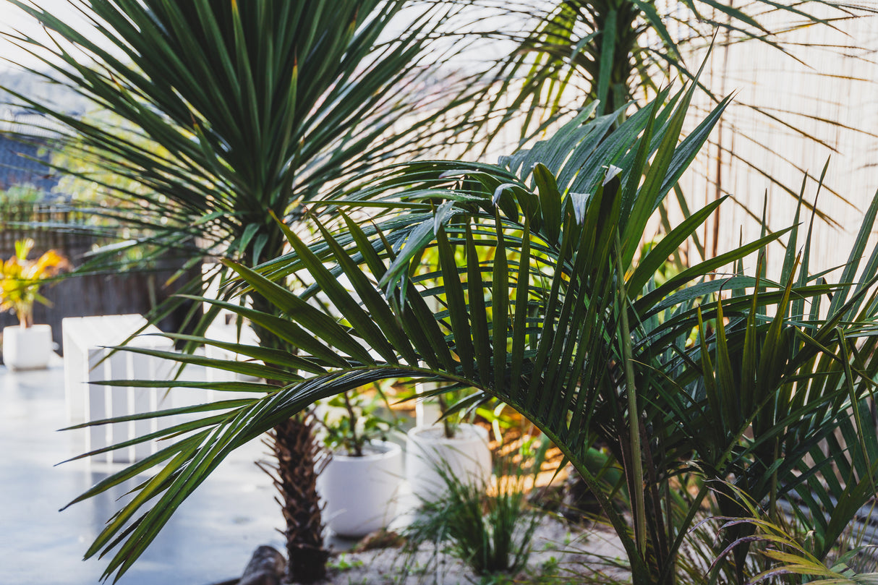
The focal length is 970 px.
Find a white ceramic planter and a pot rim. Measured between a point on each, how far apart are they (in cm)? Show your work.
White ceramic planter: at (361, 490), depth ≈ 441.6 cm
Pot rim: at (458, 438), depth ≈ 449.1 cm
Offset across the image ≈ 49.1 cm
Depth offset = 449.1 − 441.6 = 7.5 cm
Total distance = √(offset across the image² + depth offset²) = √(49.1² + 7.5²) = 49.7 cm
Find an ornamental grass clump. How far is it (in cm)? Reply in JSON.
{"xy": [481, 518], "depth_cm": 369.9}
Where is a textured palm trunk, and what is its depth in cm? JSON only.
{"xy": [295, 471], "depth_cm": 367.8}
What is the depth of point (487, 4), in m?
3.322
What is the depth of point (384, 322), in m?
2.342
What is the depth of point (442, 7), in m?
3.192
